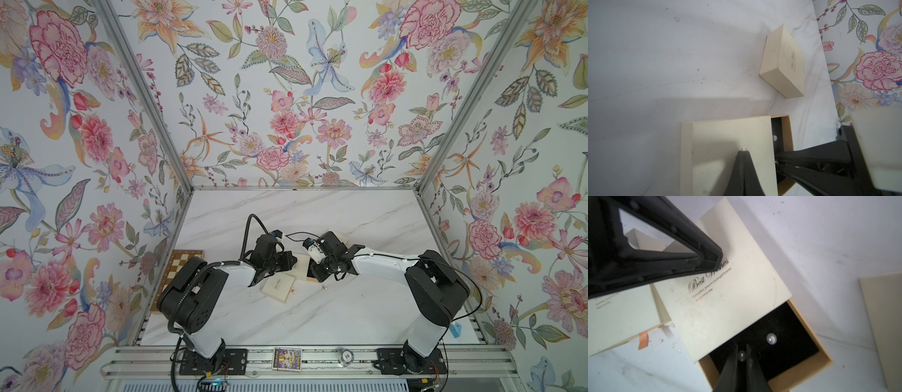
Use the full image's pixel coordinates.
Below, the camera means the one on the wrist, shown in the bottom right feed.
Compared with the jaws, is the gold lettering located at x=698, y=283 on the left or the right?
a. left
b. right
a
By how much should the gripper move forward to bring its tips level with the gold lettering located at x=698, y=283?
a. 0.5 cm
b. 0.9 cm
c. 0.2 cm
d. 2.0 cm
d
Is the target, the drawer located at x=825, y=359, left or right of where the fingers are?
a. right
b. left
a
